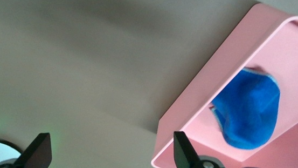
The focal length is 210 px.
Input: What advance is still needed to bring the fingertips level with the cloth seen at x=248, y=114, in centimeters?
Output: 19.7 cm
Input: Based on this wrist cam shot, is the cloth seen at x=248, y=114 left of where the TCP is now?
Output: No
